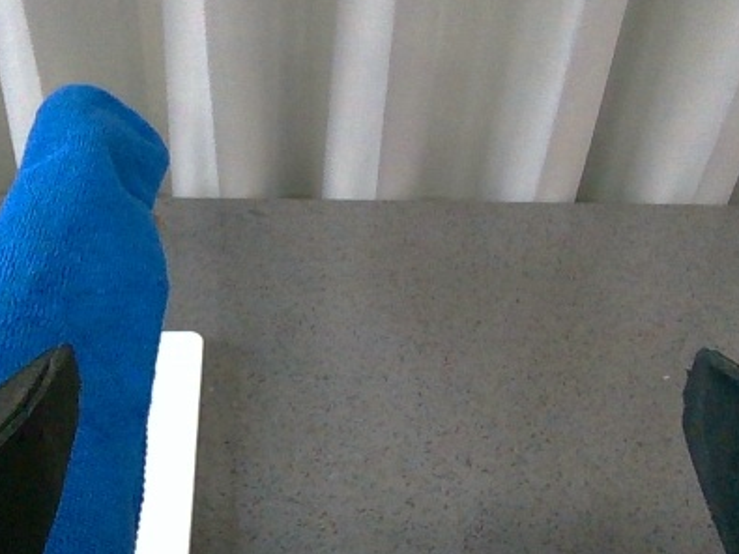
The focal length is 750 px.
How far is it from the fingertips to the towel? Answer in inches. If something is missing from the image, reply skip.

The straight-line distance between the gripper tips and the towel is 4.5 inches.

